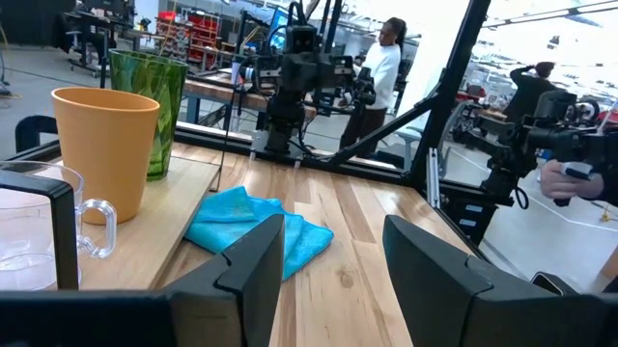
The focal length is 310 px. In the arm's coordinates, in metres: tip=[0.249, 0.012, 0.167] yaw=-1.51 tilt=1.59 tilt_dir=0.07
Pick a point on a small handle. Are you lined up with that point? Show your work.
Small handle: pixel (98, 228)
Spot straight below the gripper: below the image
Error right in the image ≈ -0.193 m
Error up in the image ≈ 0.168 m
Image right, in the arm's axes = (cos(yaw), sin(yaw)) = (cos(-1.51), sin(-1.51)) = (0.061, -0.998)
Image up, in the arm's axes = (-sin(yaw), cos(yaw)) = (0.998, 0.061)
Move = error right × image right + error up × image up = -0.193 × (0.061, -0.998) + 0.168 × (0.998, 0.061) = (0.156, 0.203) m
Target = tip + move = (0.249, 0.012) + (0.156, 0.203) = (0.405, 0.215) m
Distance to move = √(0.156² + 0.203²) = 0.256 m
Lined up (within 0.02 m)? 0.256 ≥ 0.02, so no
